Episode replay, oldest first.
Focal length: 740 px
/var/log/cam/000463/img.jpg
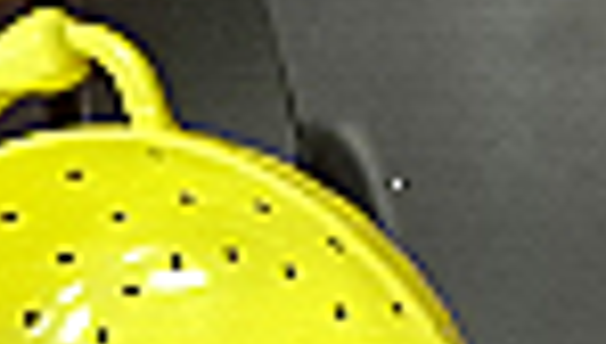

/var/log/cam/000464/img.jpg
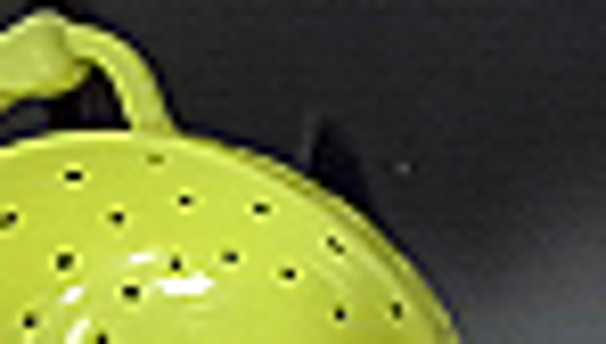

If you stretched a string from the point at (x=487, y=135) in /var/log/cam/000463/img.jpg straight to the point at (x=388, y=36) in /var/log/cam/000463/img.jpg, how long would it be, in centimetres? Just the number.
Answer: 8.5
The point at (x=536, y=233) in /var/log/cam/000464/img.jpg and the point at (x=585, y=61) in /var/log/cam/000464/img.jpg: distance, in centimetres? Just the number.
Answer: 9.5
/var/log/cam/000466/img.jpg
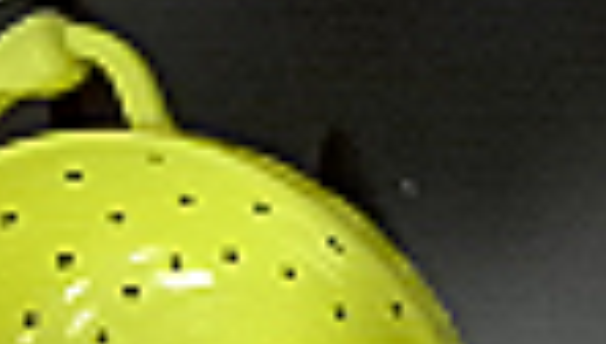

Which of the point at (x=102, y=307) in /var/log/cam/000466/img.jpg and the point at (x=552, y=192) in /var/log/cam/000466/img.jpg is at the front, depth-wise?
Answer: point at (x=102, y=307) in /var/log/cam/000466/img.jpg
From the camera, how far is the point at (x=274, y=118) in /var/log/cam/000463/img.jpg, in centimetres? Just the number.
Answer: 49.8
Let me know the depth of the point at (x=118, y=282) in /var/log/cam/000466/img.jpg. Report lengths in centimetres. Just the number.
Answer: 15.7
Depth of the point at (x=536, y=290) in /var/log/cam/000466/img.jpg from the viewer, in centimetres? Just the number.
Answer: 38.1
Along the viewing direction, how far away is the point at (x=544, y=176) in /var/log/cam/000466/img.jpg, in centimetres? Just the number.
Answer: 38.6
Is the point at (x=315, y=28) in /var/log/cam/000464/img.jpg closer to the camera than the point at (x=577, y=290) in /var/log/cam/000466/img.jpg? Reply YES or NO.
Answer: NO
